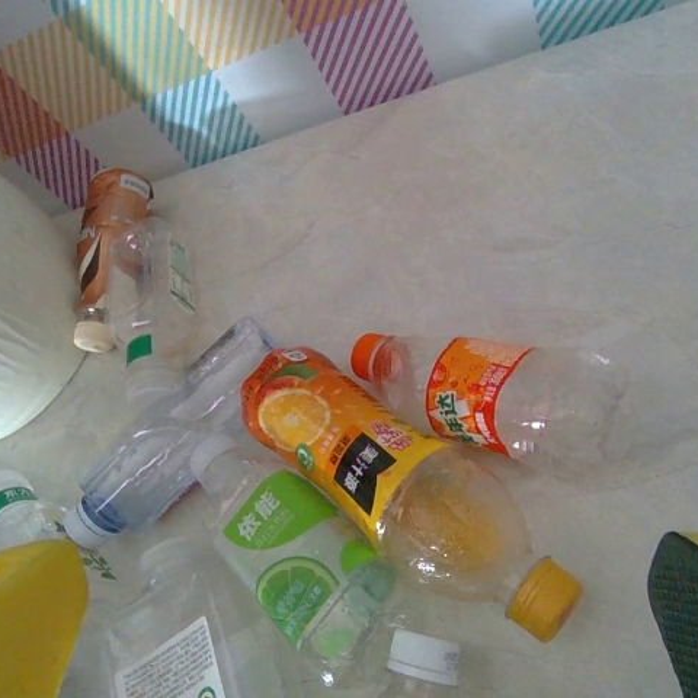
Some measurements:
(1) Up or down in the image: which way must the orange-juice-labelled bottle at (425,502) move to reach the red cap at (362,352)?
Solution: up
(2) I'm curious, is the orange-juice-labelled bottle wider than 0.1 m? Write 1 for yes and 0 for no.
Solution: 0
